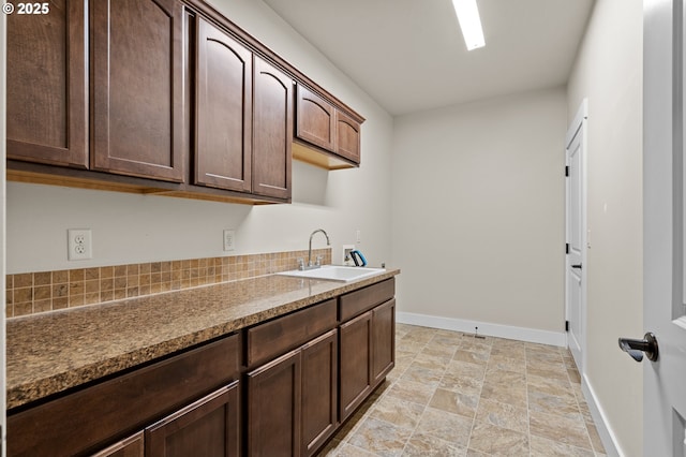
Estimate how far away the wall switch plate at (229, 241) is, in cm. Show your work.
Edge pixels: (229, 229), (228, 251)
True span: about 13.3 cm
Span in pixels = sqrt((229 - 228)^2 + (251 - 229)^2) = 22 px
Focal length: about 330 px
Depth = focal length * true span / span in pixels = 330 * 13.3 / 22 = 199.5 cm
